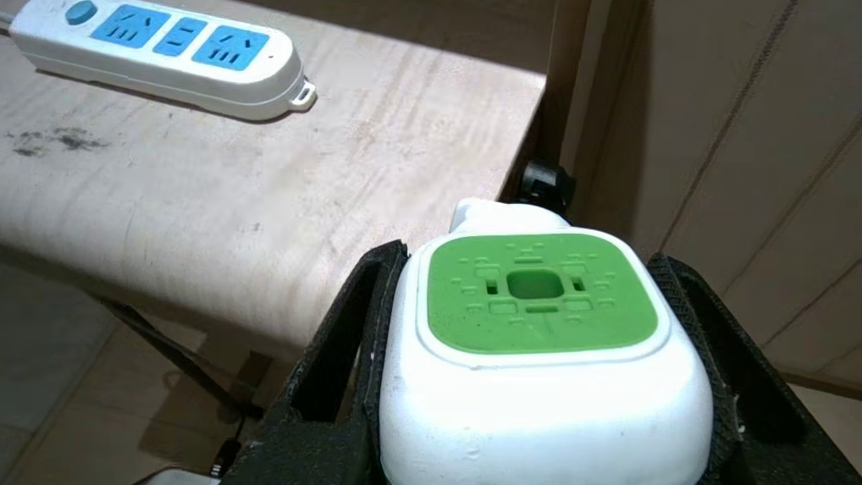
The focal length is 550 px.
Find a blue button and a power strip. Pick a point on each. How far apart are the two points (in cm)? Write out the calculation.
Blue button: pixel (79, 13), depth ≈ 29.6 cm
Power strip: pixel (211, 62), depth ≈ 28.4 cm
Difference in the image plane ≈ 8.5 cm
Depth difference = 29.6 - 28.4 = 1.2 cm
Total distance = √(difference in the image plane² + depth difference²) = √(8.5² + 1.2²) = 8.6 cm
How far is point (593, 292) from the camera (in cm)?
9.2
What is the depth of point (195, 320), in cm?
27.7
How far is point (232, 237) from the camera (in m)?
0.27
